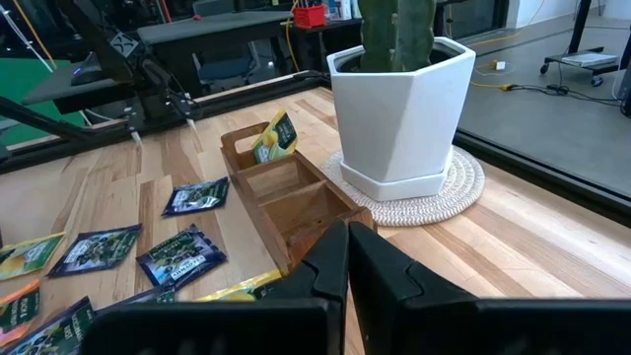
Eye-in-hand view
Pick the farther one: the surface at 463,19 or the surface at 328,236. surface at 463,19
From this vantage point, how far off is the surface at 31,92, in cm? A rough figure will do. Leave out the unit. 87
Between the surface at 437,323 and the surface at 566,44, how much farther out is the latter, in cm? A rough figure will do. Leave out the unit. 400
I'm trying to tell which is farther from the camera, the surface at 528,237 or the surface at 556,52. surface at 556,52
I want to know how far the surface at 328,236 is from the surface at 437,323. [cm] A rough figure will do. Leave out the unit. 5
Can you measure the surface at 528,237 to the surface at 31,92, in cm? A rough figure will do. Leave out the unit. 119
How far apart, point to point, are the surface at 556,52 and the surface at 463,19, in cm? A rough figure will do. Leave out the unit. 126
